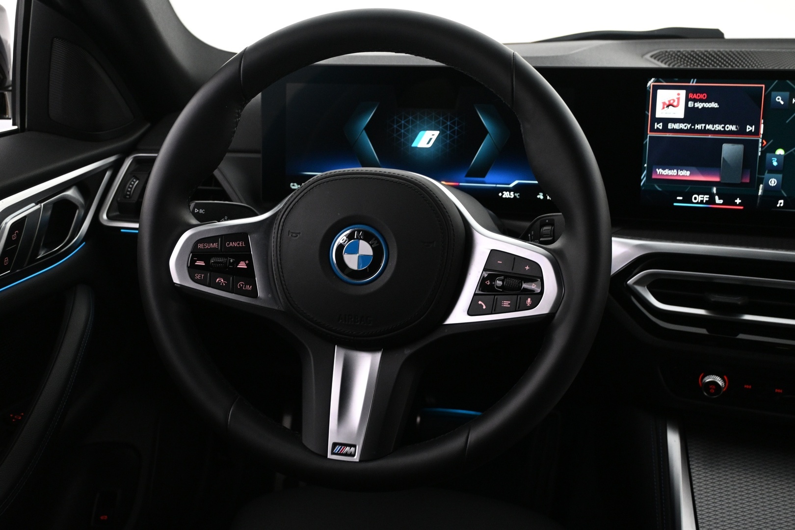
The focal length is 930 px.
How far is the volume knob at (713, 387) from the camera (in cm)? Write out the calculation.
Opposite edges: (700, 384), (727, 384)
Physical size: about 2.5 cm
Size in the image = 727 - 700 = 27 px
Depth = focal length * physical size / size in the image = 930 * 2.5 / 27 = 86.1 cm
